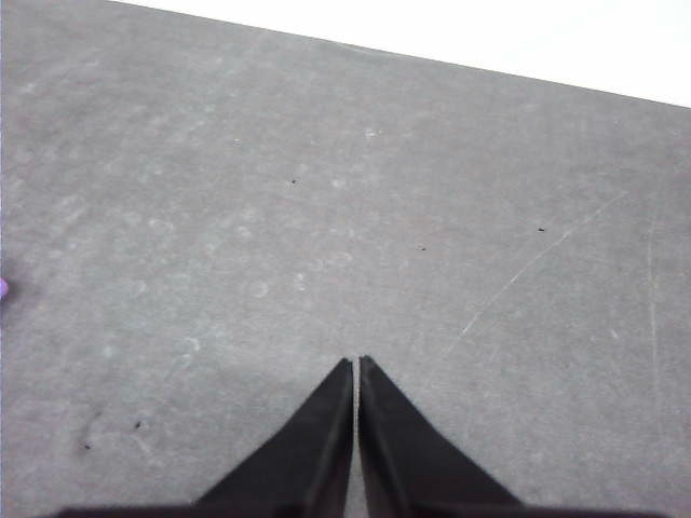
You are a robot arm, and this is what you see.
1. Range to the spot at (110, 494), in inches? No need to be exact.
10 inches
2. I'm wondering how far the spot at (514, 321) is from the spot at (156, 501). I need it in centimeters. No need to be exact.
26 centimeters
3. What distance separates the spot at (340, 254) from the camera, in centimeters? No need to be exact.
39 centimeters
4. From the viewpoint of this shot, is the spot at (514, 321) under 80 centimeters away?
yes
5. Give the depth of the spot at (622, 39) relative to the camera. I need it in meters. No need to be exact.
0.58 meters
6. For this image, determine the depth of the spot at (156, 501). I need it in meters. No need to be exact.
0.26 meters
